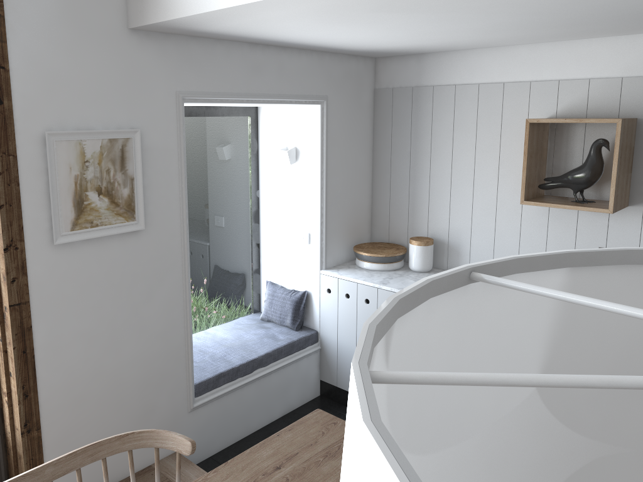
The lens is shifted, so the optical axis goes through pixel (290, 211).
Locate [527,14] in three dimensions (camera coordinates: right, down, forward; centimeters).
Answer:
(94, -78, 219)

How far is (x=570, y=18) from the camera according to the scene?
2296mm

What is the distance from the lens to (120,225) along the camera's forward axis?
2.54 metres

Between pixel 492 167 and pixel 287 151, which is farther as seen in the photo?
pixel 287 151

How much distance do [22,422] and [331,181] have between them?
2.21 metres

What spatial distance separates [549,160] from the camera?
3.12 metres

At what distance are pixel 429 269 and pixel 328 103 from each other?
1251 millimetres

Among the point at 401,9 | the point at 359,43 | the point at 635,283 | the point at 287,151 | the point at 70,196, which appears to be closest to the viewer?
the point at 635,283

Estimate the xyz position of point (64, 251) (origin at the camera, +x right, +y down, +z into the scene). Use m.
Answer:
(-0.97, 0.17, 2.39)

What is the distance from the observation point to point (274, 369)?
344 centimetres

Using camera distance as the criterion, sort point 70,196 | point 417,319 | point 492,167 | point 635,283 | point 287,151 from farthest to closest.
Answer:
point 287,151
point 492,167
point 70,196
point 635,283
point 417,319

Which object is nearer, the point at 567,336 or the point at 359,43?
the point at 567,336

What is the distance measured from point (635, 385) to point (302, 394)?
3.68 metres

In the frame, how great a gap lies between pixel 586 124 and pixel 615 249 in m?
2.98

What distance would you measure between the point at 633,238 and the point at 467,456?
301cm

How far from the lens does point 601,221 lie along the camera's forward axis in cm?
298

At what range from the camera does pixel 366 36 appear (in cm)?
279

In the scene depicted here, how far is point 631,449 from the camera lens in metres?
0.41

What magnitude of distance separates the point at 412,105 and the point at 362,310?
139 cm

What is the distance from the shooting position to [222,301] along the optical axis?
12.7 ft

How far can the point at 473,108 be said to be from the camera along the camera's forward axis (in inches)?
134

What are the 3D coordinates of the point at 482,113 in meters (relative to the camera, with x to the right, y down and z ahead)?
(1.17, -0.59, 3.36)

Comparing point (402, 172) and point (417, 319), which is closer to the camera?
point (417, 319)
